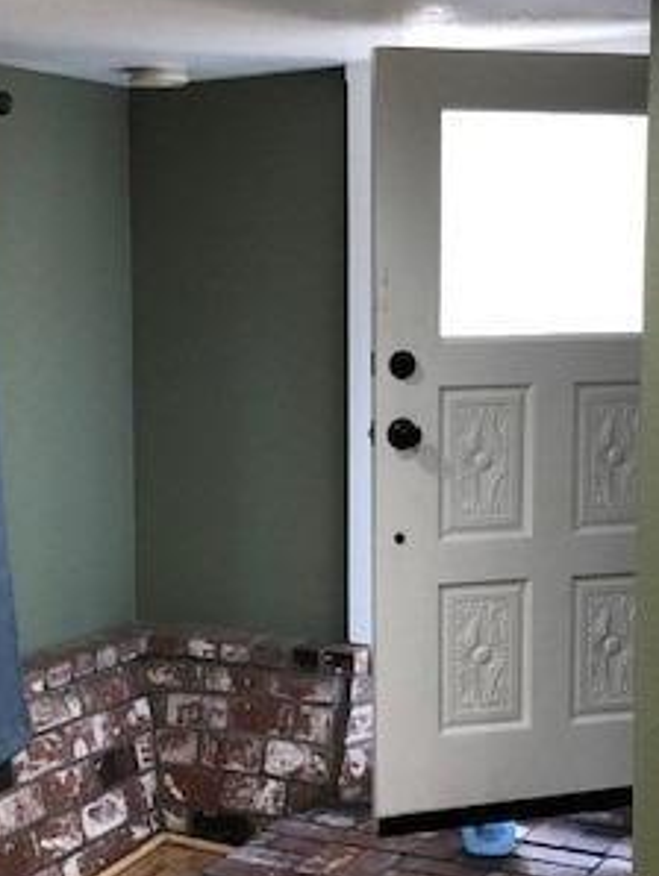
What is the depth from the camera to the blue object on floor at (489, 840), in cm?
365.4
